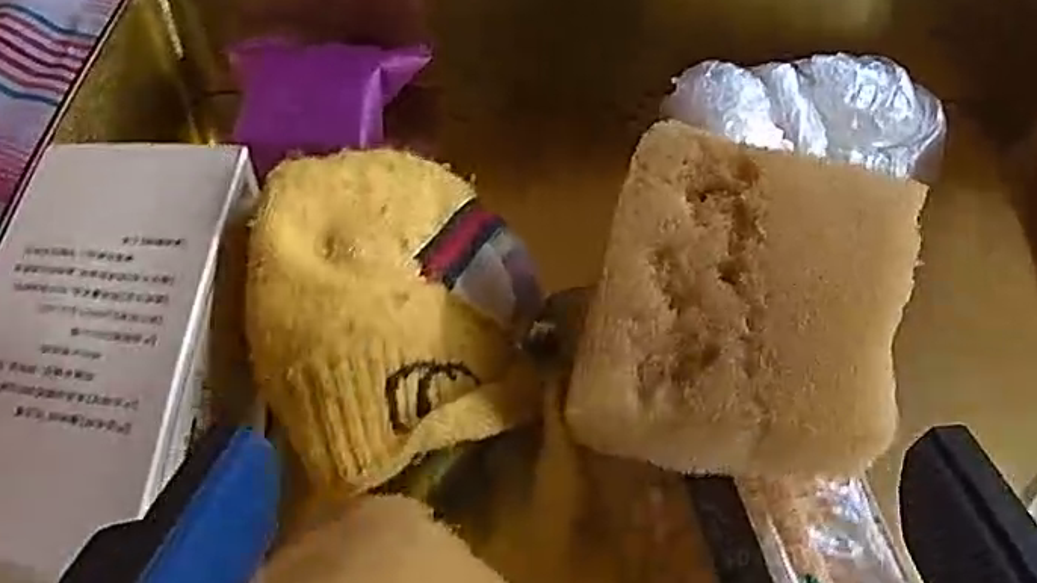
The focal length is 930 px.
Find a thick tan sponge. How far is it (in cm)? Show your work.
Position in the image: (755, 283)
Opposite edges: (600, 277), (890, 349)
Size in the image = √((890 − 600)² + (349 − 277)²) = 299 px
Actual size ≈ 5.5 cm
Depth = focal length × actual size / size in the image = 930 × 5.5 / 299 = 17.1 cm
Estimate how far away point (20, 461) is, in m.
0.131
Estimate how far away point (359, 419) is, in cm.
15.3
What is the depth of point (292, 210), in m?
0.170
